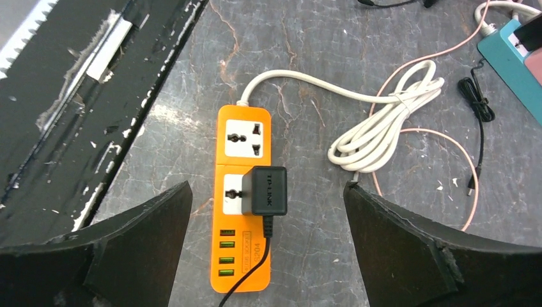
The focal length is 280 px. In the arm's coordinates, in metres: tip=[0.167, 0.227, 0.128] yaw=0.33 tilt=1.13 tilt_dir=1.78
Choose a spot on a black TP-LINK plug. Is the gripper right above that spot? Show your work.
Black TP-LINK plug: pixel (268, 190)
Going straight down, the gripper lands at: (249, 193)
Offset right in the picture ≈ 0.013 m
Offset up in the picture ≈ 0.001 m
Picture right, in the arm's axes = (cos(yaw), sin(yaw)) = (cos(0.33), sin(0.33)) = (0.946, 0.324)
Picture up, in the arm's axes = (-sin(yaw), cos(yaw)) = (-0.324, 0.946)
Move = offset right × picture right + offset up × picture up = 0.013 × (0.946, 0.324) + 0.001 × (-0.324, 0.946) = (0.012, 0.005) m
Goal = tip + move = (0.167, 0.227) + (0.012, 0.005) = (0.179, 0.232) m
Distance to move = √(0.012² + 0.005²) = 0.013 m
Lined up (within 0.02 m)? 0.013 < 0.02, so yes
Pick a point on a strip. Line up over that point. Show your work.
Strip: pixel (243, 141)
Going straight down, the gripper lands at: (249, 193)
Offset right in the picture ≈ 0.002 m
Offset up in the picture ≈ 0.050 m
Picture right, in the arm's axes = (cos(yaw), sin(yaw)) = (cos(0.33), sin(0.33)) = (0.946, 0.324)
Picture up, in the arm's axes = (-sin(yaw), cos(yaw)) = (-0.324, 0.946)
Move = offset right × picture right + offset up × picture up = 0.002 × (0.946, 0.324) + 0.050 × (-0.324, 0.946) = (-0.014, 0.048) m
Goal = tip + move = (0.167, 0.227) + (-0.014, 0.048) = (0.153, 0.275) m
Distance to move = √((-0.014)² + 0.048²) = 0.050 m
Lined up to begin with (within 0.02 m)? 0.050 ≥ 0.02, so no
